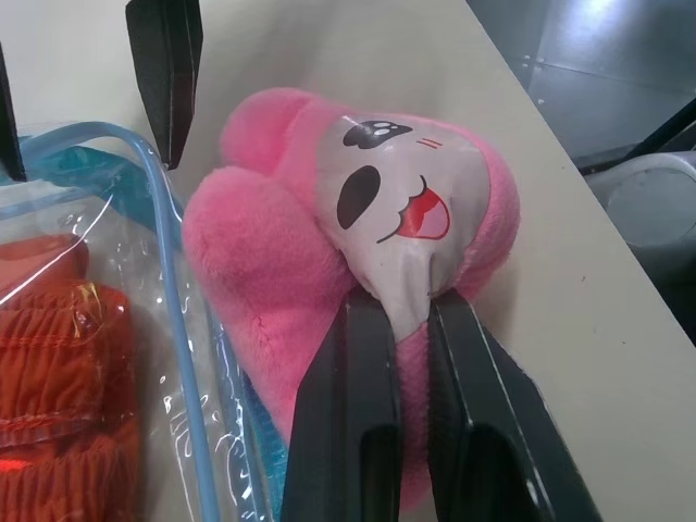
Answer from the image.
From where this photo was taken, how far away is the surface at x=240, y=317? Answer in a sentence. I'd estimate 3.6 inches.
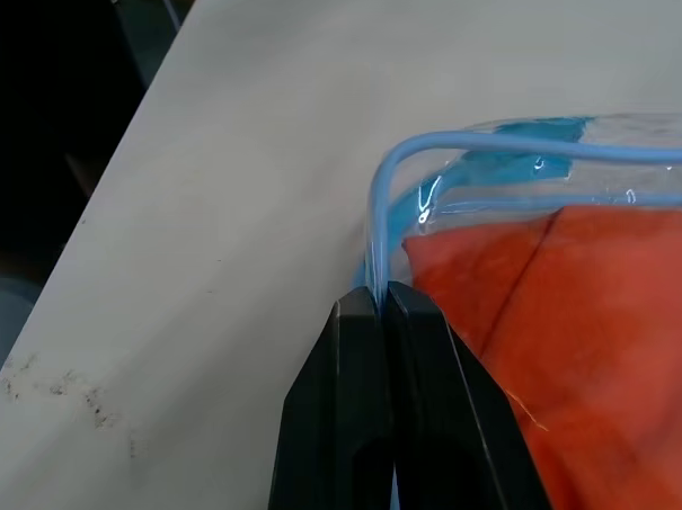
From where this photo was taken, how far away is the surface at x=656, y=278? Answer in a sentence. I'd estimate 4.6 inches.
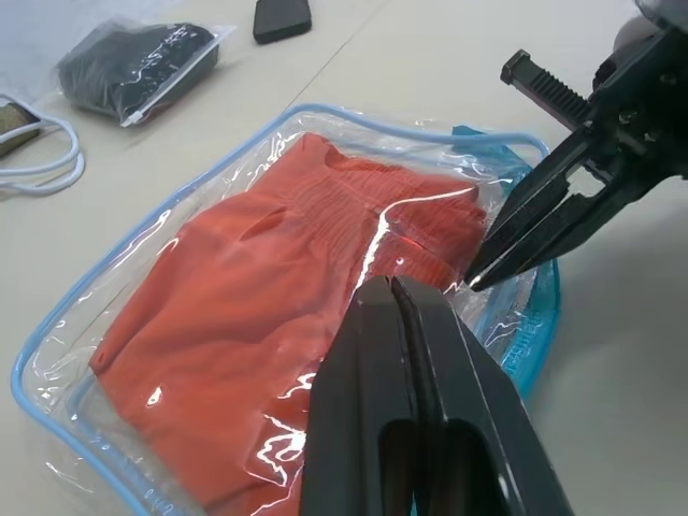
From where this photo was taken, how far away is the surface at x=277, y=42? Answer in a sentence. I'd estimate 19.4 inches.
